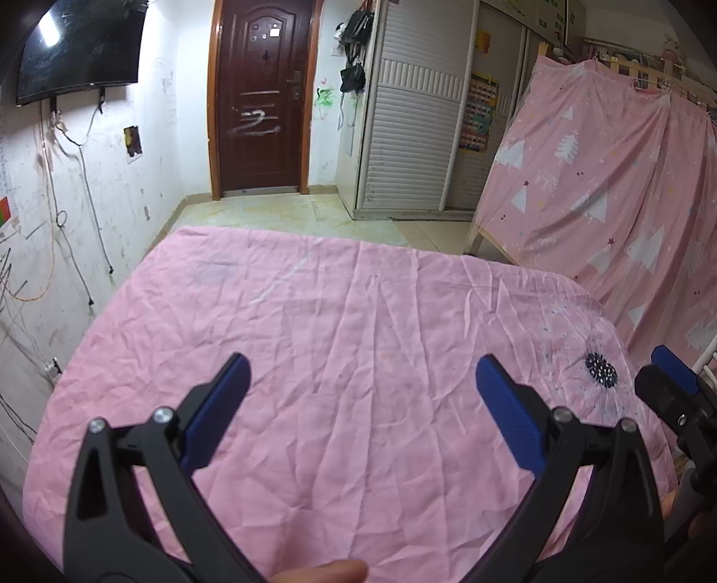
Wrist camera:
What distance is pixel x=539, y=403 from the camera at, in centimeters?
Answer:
Roughly 7.2 cm from the viewpoint.
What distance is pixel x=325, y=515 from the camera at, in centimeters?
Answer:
Roughly 10.5 cm.
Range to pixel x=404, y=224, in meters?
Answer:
I'd estimate 2.129 m.
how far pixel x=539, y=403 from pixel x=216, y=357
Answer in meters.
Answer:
approx 0.194 m
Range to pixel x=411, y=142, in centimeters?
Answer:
180.2 cm, roughly.
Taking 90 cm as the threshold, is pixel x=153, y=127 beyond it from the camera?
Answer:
Yes
